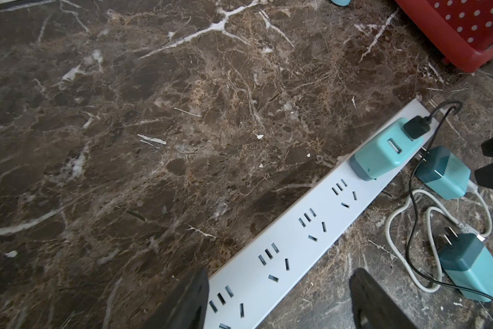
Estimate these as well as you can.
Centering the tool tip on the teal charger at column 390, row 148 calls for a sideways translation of 8.7 centimetres to the right.
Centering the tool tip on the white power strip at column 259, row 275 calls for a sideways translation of 1.3 centimetres to the left.
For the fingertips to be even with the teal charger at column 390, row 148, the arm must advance 8.9 centimetres.
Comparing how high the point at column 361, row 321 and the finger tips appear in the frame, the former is lower.
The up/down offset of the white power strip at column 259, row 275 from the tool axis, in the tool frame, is 5.6 centimetres down.
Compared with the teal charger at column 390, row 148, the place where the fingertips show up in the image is lower.
